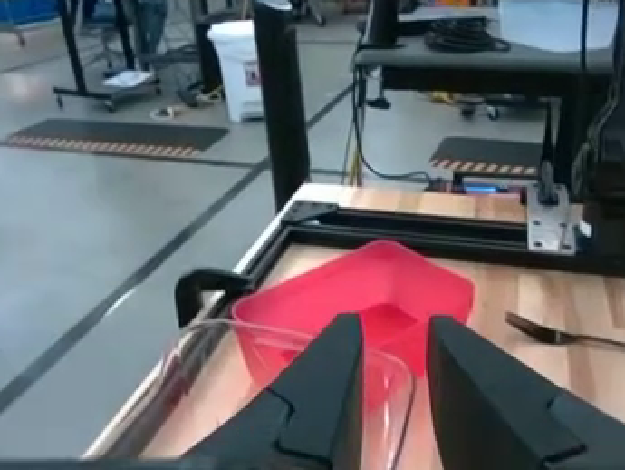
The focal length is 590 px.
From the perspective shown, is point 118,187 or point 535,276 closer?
point 535,276

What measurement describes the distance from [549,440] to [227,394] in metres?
0.464

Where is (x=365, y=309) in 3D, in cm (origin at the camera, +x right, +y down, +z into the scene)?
(5.2, 7.3, 57.5)

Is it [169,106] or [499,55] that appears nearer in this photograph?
[499,55]

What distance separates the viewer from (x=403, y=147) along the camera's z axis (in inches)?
129.45

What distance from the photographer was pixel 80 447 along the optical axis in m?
1.545

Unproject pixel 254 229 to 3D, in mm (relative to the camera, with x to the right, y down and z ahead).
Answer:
(-242, -23, 2521)

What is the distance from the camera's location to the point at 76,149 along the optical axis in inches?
138.28

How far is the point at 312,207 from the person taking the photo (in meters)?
0.768

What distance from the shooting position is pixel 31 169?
3.294 meters

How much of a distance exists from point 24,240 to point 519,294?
2455 millimetres

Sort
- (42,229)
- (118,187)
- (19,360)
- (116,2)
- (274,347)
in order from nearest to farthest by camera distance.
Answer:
(274,347) < (19,360) < (42,229) < (118,187) < (116,2)

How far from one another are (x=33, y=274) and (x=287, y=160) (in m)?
1.136

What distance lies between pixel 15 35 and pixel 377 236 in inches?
253.90

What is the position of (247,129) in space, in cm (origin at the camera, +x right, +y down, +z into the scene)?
(-39.8, -65.1, 366.9)

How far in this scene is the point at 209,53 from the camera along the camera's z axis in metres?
4.165

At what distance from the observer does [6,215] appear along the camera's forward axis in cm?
280.7

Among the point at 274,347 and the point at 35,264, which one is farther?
the point at 35,264

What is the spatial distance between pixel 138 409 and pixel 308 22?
604.4cm

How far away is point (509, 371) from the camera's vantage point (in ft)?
0.259

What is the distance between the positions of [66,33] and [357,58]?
12.379ft

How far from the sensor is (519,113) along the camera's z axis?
3723 millimetres

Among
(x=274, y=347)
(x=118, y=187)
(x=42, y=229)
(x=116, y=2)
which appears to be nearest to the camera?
(x=274, y=347)
